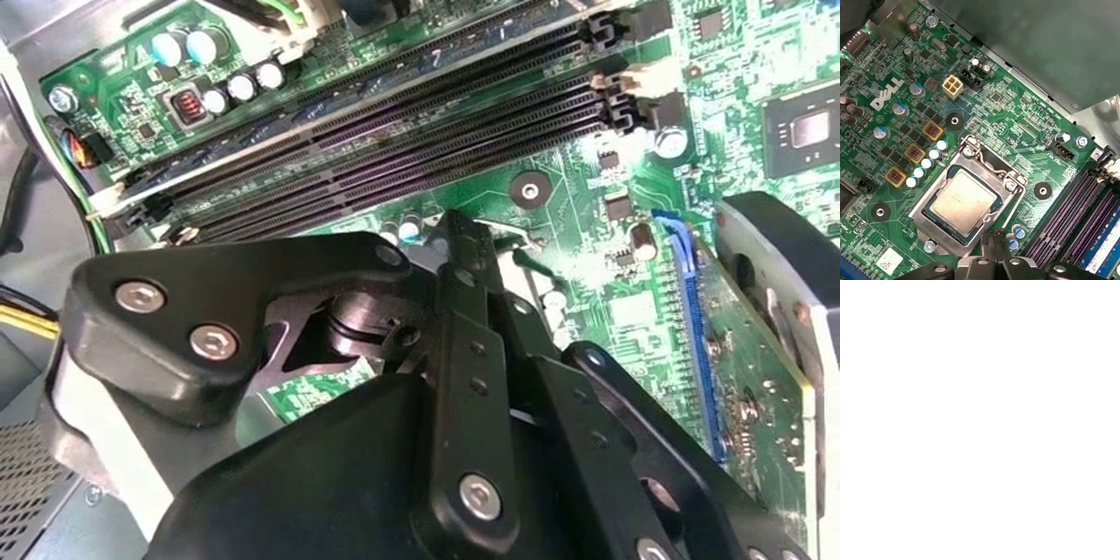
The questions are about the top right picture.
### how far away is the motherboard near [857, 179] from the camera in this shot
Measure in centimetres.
16.2 cm

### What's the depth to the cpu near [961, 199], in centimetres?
16.2 cm

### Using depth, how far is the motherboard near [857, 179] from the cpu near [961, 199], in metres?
0.067 m

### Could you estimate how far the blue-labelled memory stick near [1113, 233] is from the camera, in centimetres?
15.4 cm

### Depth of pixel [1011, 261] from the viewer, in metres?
0.114 m

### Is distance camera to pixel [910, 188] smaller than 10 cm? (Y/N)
N

